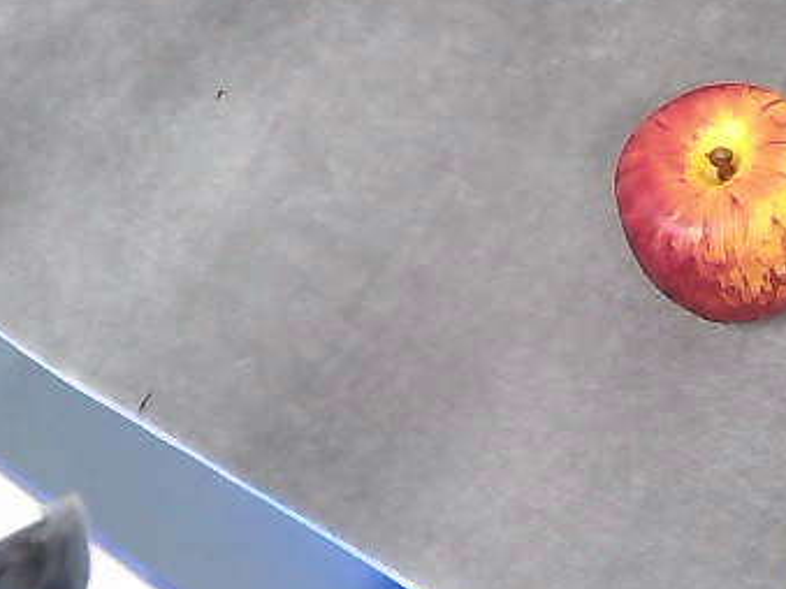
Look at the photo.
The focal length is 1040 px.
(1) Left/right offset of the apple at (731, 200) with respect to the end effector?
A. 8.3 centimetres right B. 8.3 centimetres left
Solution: A
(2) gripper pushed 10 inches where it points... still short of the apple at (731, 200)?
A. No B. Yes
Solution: A
